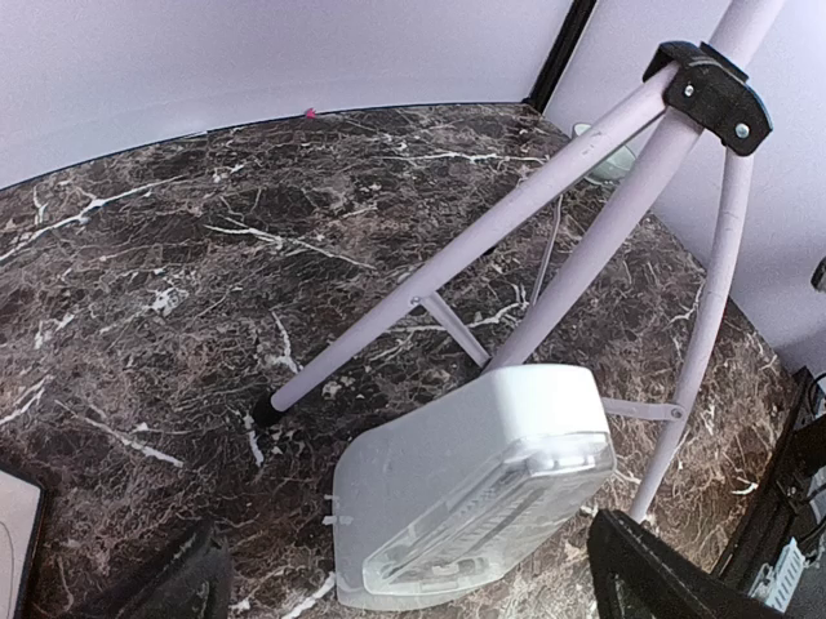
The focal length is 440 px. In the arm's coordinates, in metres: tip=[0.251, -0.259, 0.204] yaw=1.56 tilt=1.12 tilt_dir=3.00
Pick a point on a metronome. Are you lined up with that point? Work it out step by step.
Metronome: at (465, 477)
Spot straight below the gripper: (330, 587)
Error right in the picture ≈ 0.024 m
Error up in the picture ≈ 0.026 m
Picture right, in the arm's axes = (cos(yaw), sin(yaw)) = (cos(1.56), sin(1.56)) = (0.011, 1.000)
Picture up, in the arm's axes = (-sin(yaw), cos(yaw)) = (-1.000, 0.011)
Move = error right × picture right + error up × picture up = 0.024 × (0.011, 1.000) + 0.026 × (-1.000, 0.011) = (-0.026, 0.024) m
Goal = tip + move = (0.251, -0.259) + (-0.026, 0.024) = (0.225, -0.235) m
Length of the move = √((-0.026)² + 0.024²) = 0.035 m
Lined up (within 0.02 m)? 0.035 ≥ 0.02, so no
